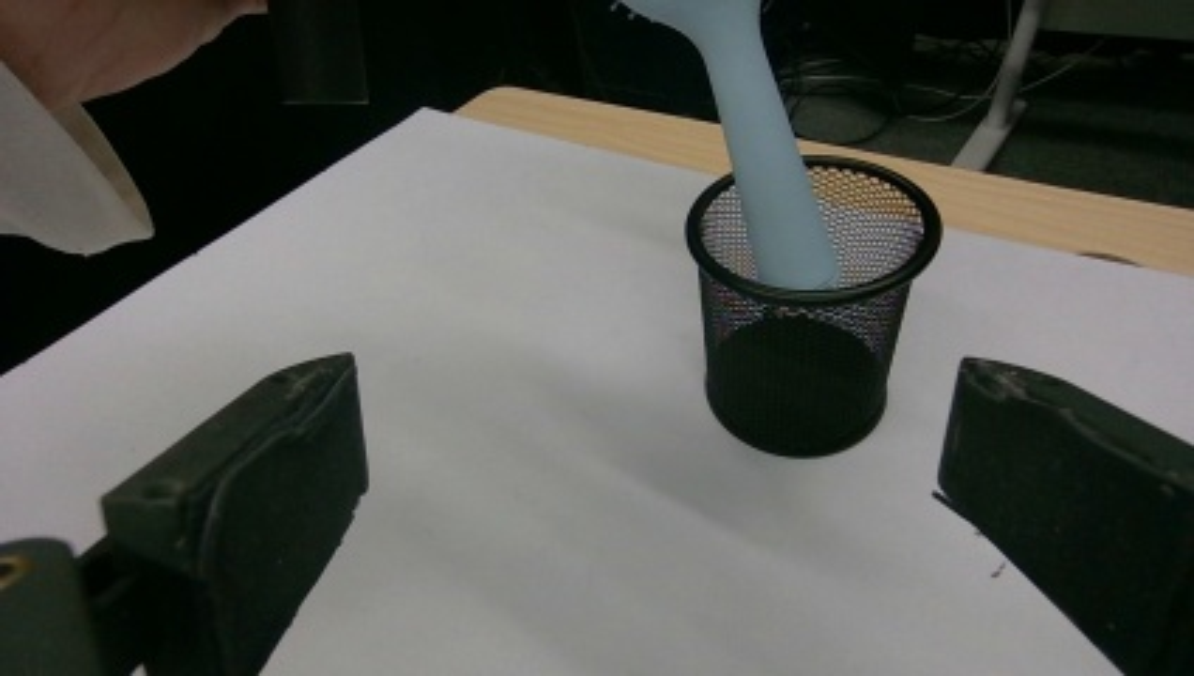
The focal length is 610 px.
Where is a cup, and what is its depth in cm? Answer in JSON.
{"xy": [798, 345], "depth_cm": 22.1}
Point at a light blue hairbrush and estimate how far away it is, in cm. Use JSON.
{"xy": [798, 232], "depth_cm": 21.0}
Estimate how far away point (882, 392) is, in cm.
26.7
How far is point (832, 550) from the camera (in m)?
0.240
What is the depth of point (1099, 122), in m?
1.471
